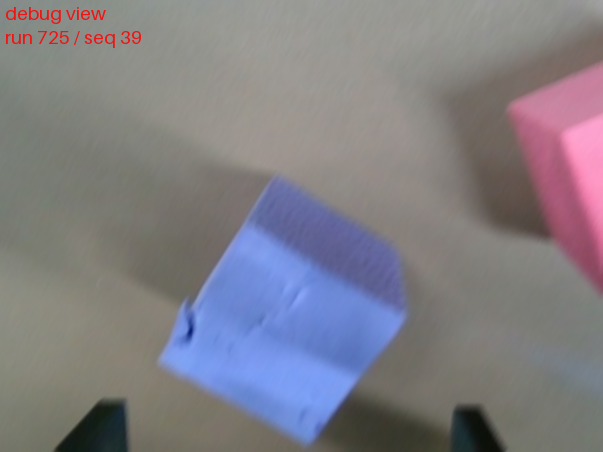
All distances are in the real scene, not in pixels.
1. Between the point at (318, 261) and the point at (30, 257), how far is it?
As the crow flies, the point at (30, 257) to the point at (318, 261) is 14.4 centimetres.
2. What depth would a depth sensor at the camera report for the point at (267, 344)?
From the viewpoint of this photo, the point at (267, 344) is 18.1 centimetres away.
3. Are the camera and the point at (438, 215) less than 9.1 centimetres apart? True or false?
False.
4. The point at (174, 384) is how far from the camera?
The point at (174, 384) appears at a camera distance of 26.2 centimetres.
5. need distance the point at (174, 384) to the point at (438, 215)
The point at (174, 384) and the point at (438, 215) sit about 14.5 centimetres from each other.
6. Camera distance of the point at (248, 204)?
The scene depth at the point at (248, 204) is 22.8 centimetres.
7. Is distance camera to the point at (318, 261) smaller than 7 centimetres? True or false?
False.
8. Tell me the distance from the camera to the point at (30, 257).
The estimated depth of the point at (30, 257) from the camera is 24.7 centimetres.
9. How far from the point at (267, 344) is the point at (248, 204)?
In the real scene, the point at (248, 204) and the point at (267, 344) are separated by 6.7 centimetres, point to point.
